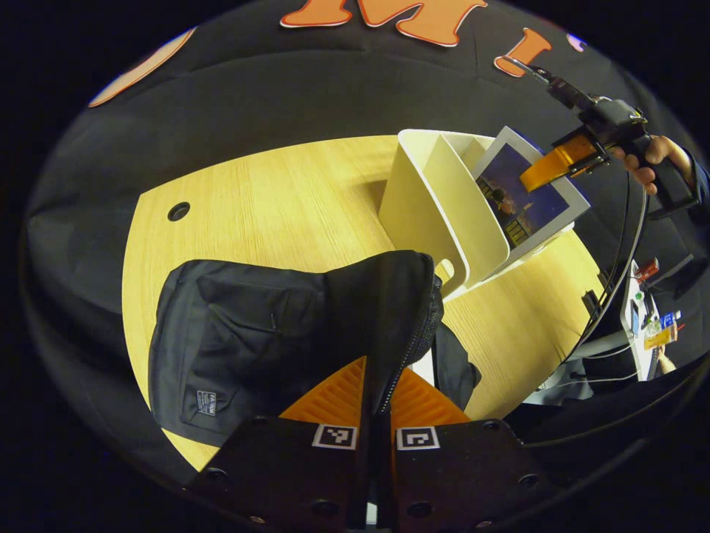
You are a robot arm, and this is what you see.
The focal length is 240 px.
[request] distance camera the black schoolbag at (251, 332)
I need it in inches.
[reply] 11.7 in.
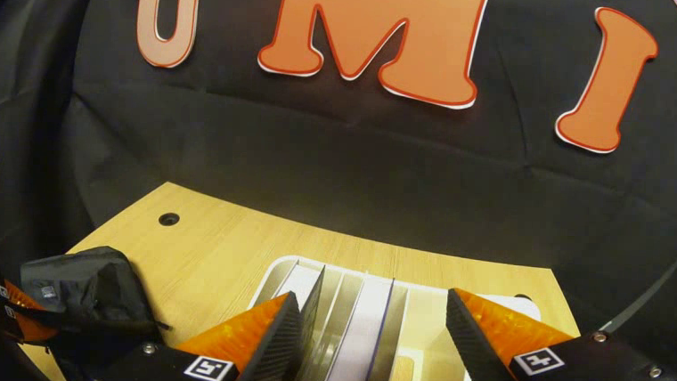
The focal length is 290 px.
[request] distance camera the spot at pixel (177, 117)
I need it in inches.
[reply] 22.8 in.
